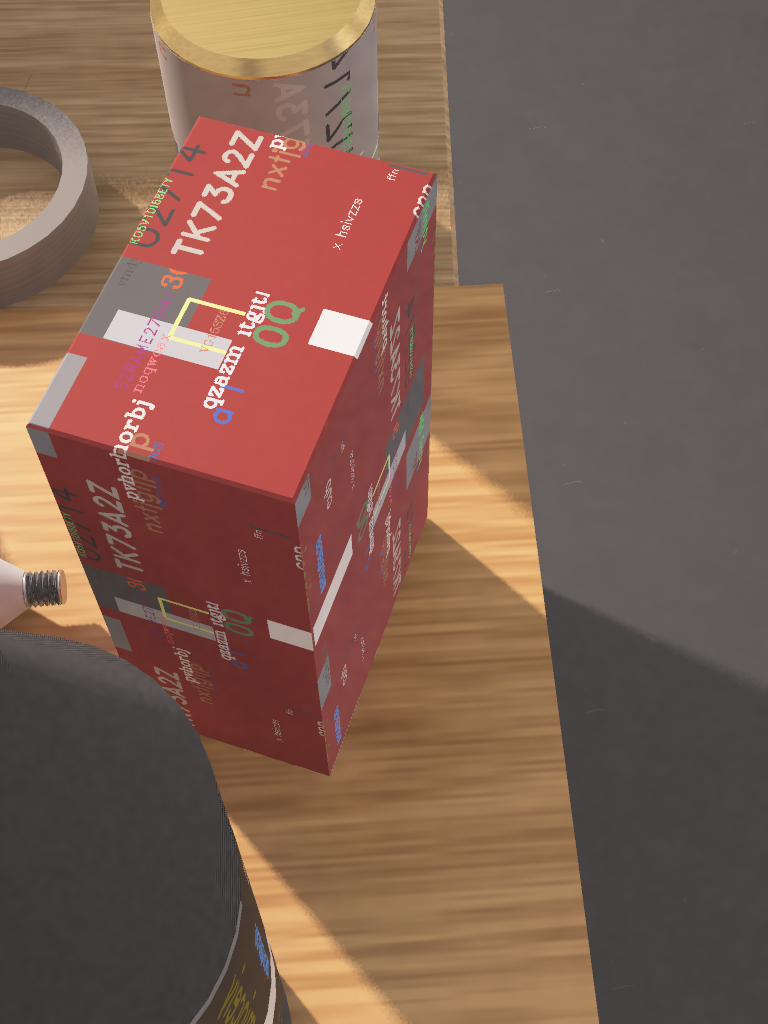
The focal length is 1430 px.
farther from lens, the box seen at (254, 432) or the surface at (616, 38): surface at (616, 38)
the surface at (118, 760)-to-surface at (517, 10) depth gap (inches): 65.6
the surface at (507, 274) camera depth (inches): 65.3
nearest pick (the surface at (148, 657), the surface at (207, 195)): surface at (207, 195)
the surface at (364, 733) distance to camera (inches): 17.7
